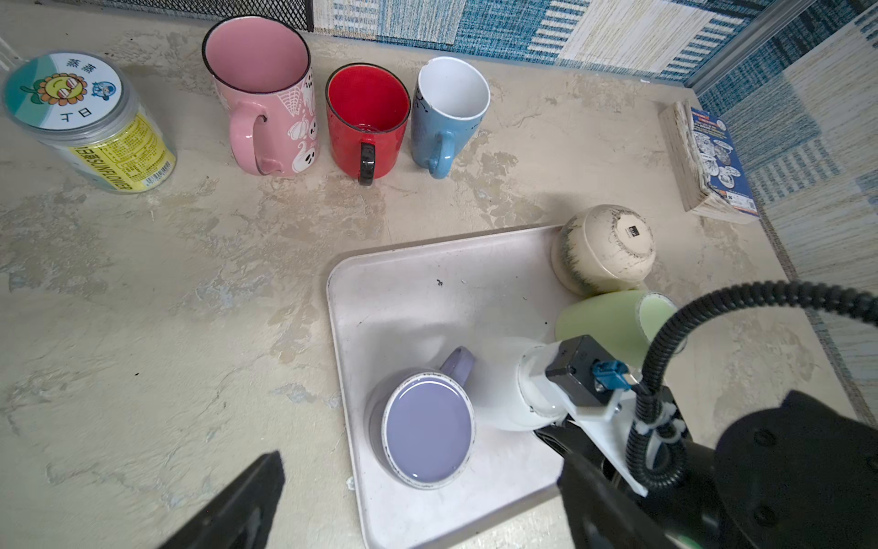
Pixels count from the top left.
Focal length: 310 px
1. Hey, the place where the tray at <427, 285> is: how would the white mug at <499, 394> have to move to get there, in the camera's left/right, up/down and forward/back?
Options: left by 5.5 cm, up by 7.5 cm and forward by 11.1 cm | right by 5.5 cm, up by 7.5 cm and forward by 11.1 cm | left by 5.5 cm, down by 7.5 cm and forward by 11.1 cm | right by 5.5 cm, down by 7.5 cm and forward by 11.1 cm
left by 5.5 cm, up by 7.5 cm and forward by 11.1 cm
2. In the frame, which way do you look from the tray at <427, 285> to find the inverted lavender mug at <427, 430>: down or up?
Options: up | down
down
3. Taking the inverted lavender mug at <427, 430> as the reference, is the tray at <427, 285> farther or closer from the camera's point of view?
Options: farther | closer
farther
